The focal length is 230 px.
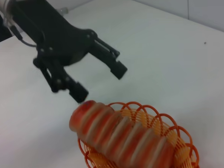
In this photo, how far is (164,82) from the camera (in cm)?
42.9

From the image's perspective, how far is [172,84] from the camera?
420mm

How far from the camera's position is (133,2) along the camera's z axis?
0.762m

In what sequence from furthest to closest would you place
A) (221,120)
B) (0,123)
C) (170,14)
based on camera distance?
(170,14) > (0,123) > (221,120)

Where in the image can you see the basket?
(171, 132)

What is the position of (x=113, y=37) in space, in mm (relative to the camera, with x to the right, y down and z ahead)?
(4, -126, 615)

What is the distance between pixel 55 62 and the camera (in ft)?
0.863

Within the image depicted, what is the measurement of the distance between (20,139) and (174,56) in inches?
13.51

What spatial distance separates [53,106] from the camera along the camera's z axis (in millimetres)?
460

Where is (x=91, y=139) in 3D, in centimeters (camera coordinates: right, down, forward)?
(-2.3, 6.2, 25.6)

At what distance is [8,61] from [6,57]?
3.6cm

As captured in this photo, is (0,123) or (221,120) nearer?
(221,120)

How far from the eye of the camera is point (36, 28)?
267 mm

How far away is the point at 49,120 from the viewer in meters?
0.431

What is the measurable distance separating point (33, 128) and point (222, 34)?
1.421 feet

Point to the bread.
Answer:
[122,140]

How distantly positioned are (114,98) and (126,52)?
0.509 ft

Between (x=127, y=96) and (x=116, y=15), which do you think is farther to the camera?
(x=116, y=15)

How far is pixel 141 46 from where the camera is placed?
1.789 feet
